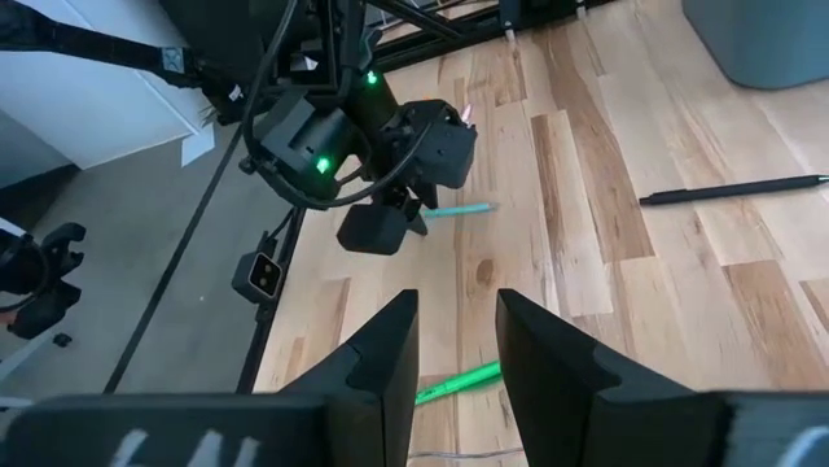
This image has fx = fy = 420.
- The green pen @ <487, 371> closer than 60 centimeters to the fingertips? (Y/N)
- Y
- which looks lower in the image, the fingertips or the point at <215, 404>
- the point at <215, 404>
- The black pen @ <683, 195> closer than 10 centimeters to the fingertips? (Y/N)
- N
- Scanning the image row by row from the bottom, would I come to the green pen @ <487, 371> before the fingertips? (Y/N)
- Y
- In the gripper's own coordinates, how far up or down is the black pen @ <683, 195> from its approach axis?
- down 4.7 centimeters
